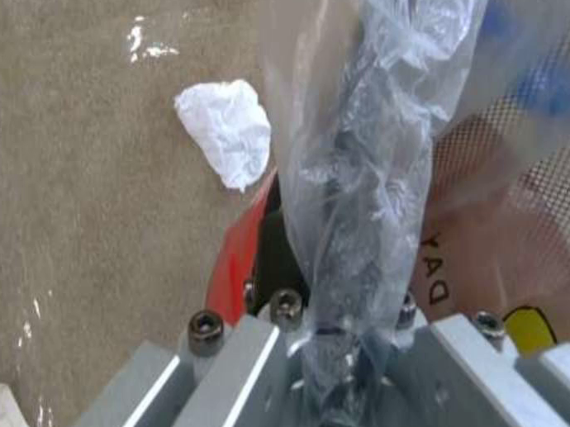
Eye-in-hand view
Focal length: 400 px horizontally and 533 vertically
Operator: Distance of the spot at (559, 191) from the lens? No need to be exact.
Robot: The spot at (559, 191) sits about 20 cm away.
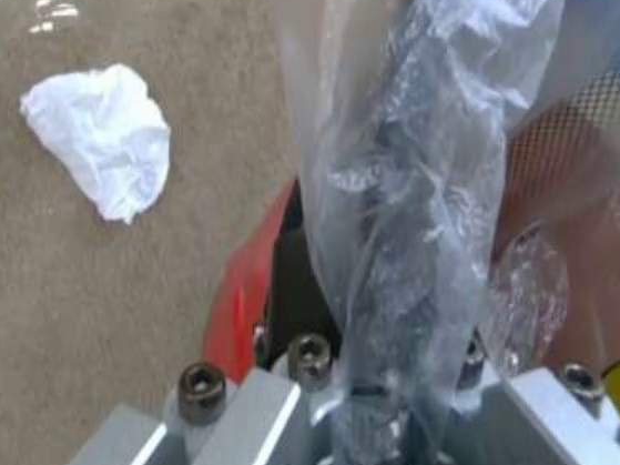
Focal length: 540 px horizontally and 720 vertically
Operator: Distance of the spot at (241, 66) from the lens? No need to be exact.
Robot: The spot at (241, 66) sits about 51 cm away.
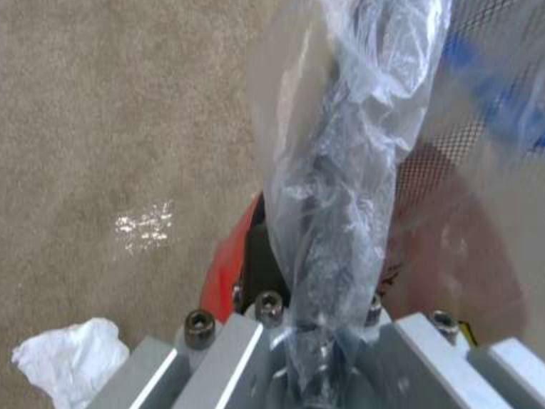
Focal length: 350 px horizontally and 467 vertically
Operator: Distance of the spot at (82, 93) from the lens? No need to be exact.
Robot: The spot at (82, 93) sits about 44 cm away.
